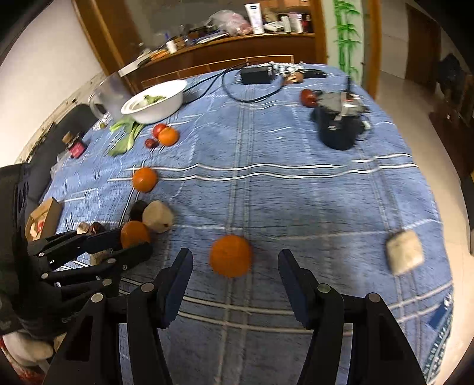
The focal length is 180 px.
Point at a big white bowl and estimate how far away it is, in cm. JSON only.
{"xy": [153, 112], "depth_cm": 29.7}
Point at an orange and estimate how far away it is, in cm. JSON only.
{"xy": [231, 253], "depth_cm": 13.1}
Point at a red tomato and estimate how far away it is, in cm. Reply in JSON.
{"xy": [160, 126], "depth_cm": 27.4}
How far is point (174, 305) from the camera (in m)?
0.07
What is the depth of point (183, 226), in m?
0.18
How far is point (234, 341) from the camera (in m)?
0.11
